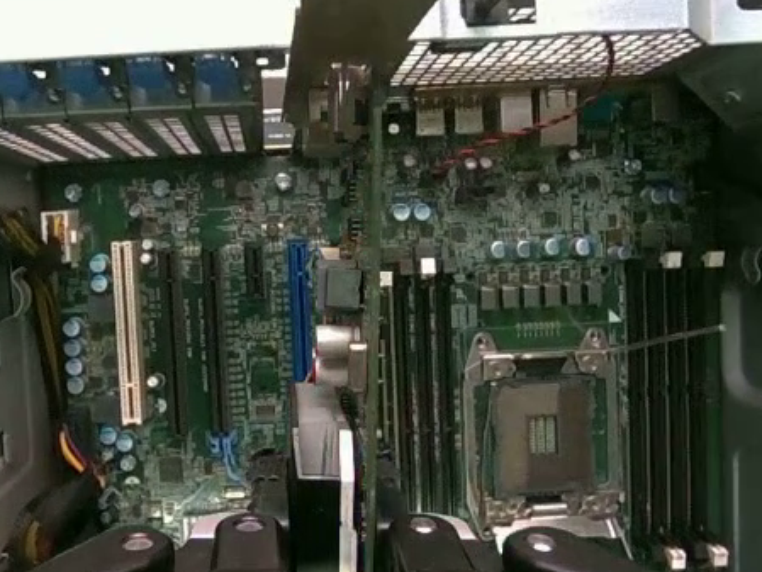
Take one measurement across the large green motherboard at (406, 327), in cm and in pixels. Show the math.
True size ≈ 30.9 cm
Edge pixels: (66, 347), (705, 311)
Size in the image = √((705 − 66)² + (347 − 311)²) = 640 px
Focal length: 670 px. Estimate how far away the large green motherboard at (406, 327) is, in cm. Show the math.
Depth = focal length × true size ÷ size in the image = 670 × 30.9 ÷ 640 = 32.3 cm
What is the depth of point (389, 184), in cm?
32.2
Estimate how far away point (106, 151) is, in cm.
28.7
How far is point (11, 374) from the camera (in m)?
0.28
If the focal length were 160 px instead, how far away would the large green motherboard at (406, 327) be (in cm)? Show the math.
Depth = focal length × true size ÷ size in the image = 160 × 30.9 ÷ 640 = 7.7 cm
